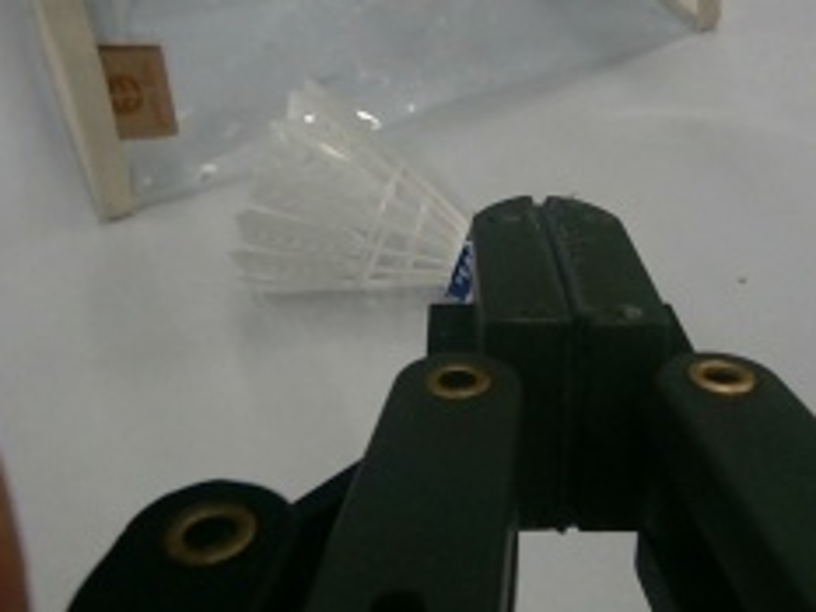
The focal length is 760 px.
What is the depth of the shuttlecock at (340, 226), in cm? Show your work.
True span ≈ 5.2 cm
Opposite edges: (294, 291), (394, 152)
Span in the image = sqrt((394 - 294)^2 + (291 - 152)^2) = 171 px
Depth = focal length * true span / span in the image = 760 * 5.2 / 171 = 23.1 cm
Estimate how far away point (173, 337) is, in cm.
22.3
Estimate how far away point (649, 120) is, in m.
0.28
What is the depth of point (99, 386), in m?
0.21
